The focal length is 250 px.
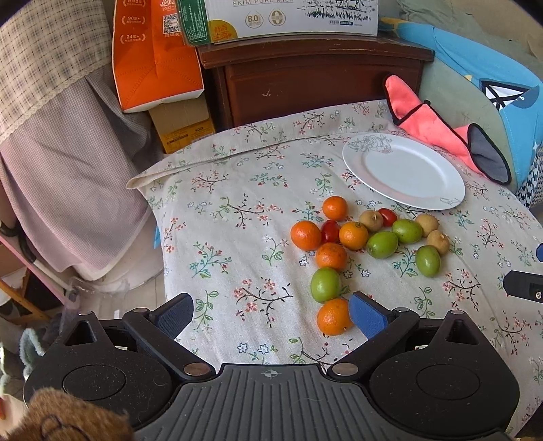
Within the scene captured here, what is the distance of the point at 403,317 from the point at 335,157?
0.328 metres

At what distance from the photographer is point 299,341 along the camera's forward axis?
0.683 feet

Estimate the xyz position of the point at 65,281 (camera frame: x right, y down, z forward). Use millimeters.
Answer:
(-568, 128, 516)

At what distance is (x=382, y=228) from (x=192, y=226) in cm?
23.1

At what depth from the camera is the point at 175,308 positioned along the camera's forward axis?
114 millimetres

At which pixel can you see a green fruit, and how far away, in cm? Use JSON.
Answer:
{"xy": [325, 283], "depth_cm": 21.9}

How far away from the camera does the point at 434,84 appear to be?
0.416m

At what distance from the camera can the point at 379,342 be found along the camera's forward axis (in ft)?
0.236

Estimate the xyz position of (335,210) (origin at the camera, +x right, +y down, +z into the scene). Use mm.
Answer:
(71, -27, 281)

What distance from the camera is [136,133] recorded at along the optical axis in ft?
1.478

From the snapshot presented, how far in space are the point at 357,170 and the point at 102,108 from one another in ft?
1.545

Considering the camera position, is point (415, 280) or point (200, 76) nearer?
point (415, 280)

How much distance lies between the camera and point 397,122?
0.440 m

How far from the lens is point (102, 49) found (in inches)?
11.90

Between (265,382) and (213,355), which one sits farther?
(213,355)

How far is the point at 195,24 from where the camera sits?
0.303 meters

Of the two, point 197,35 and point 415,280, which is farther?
point 197,35

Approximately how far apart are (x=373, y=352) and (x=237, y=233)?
0.795ft
